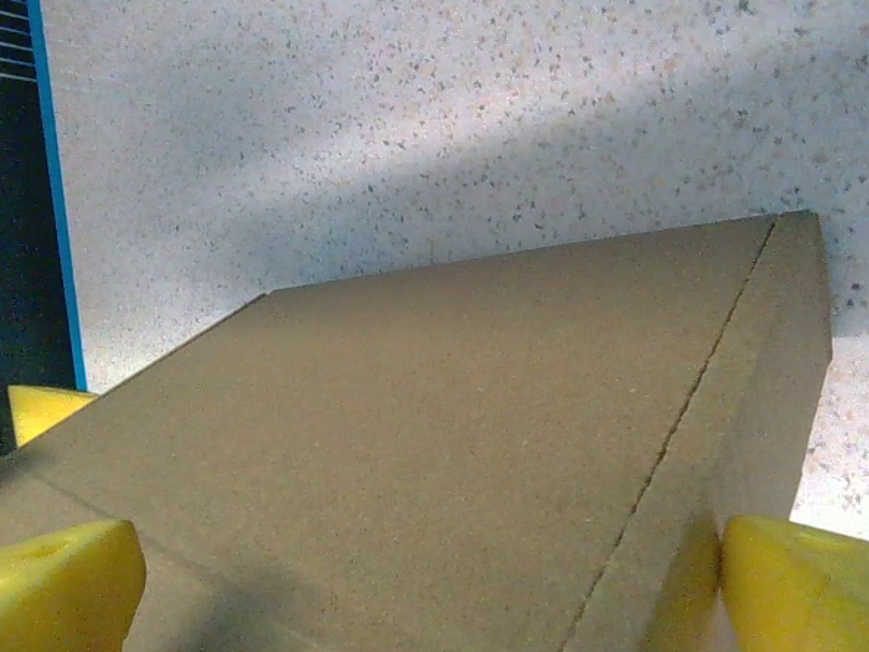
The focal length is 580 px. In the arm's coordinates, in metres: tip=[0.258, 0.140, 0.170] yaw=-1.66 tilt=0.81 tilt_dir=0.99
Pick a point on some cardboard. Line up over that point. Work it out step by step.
Cardboard: pixel (476, 469)
Where the gripper would land: (426, 548)
Offset right in the picture ≈ -0.005 m (measured parallel to the ground, though from here the point appears right of the landing spot)
Offset up in the picture ≈ 0.007 m
Picture right, in the arm's axes = (cos(yaw), sin(yaw)) = (cos(-1.66), sin(-1.66)) = (-0.089, -0.996)
Picture up, in the arm's axes = (-sin(yaw), cos(yaw)) = (0.996, -0.089)
Move = offset right × picture right + offset up × picture up = -0.005 × (-0.089, -0.996) + 0.007 × (0.996, -0.089) = (0.007, 0.004) m
Target = tip + move = (0.258, 0.140) + (0.007, 0.004) = (0.265, 0.144) m
Distance to move = √(0.007² + 0.004²) = 0.008 m
Lined up before moving (within 0.02 m)? 0.008 < 0.02, so yes
